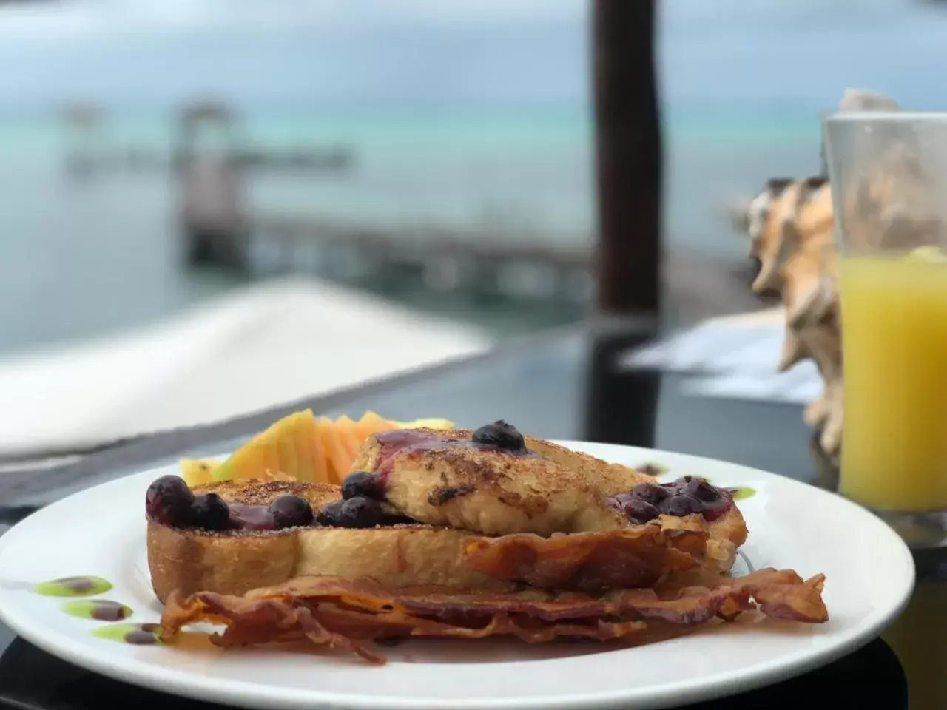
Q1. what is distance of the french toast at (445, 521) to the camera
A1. 18.8 inches

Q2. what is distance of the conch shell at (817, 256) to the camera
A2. 28.5 inches

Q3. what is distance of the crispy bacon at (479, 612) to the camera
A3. 17.7 inches

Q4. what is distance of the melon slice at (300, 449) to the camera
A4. 24.3 inches

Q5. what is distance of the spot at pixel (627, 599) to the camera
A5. 18.0 inches

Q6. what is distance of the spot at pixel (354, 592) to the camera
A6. 17.6 inches

